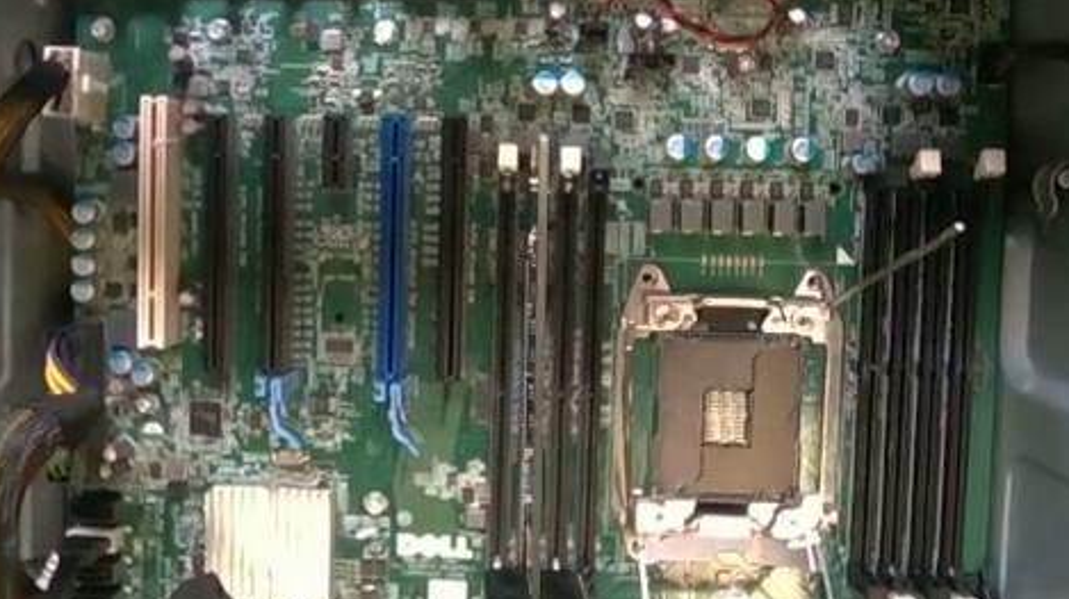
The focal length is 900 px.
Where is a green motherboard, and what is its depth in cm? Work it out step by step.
Position in the image: (297, 465)
Edges: (104, 341), (993, 333)
Size in the image = √((993 − 104)² + (341 − 333)²) = 889 px
Real size ≈ 31.0 cm
Distance = focal length × real size ÷ size in the image = 900 × 31.0 ÷ 889 = 31.4 cm
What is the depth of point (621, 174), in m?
0.311
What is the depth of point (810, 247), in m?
0.308
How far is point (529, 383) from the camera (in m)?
0.311
